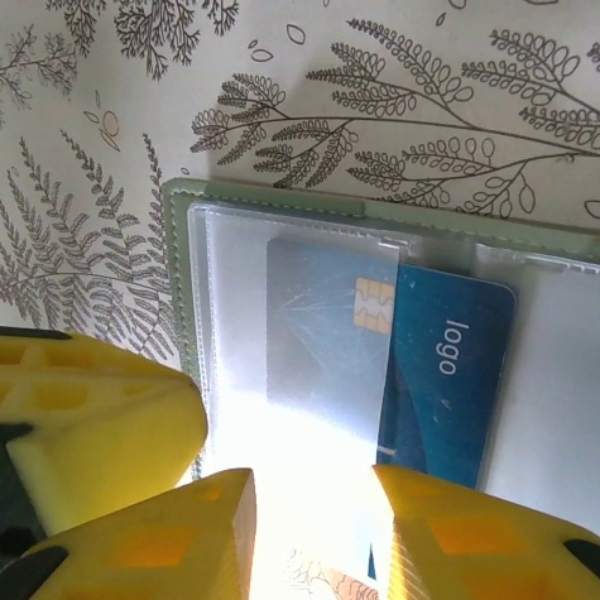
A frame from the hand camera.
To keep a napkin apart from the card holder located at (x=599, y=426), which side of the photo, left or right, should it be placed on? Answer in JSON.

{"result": "left"}

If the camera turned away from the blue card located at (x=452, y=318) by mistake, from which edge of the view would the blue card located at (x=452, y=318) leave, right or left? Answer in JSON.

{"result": "right"}

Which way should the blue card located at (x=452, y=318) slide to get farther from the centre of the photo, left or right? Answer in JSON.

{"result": "right"}

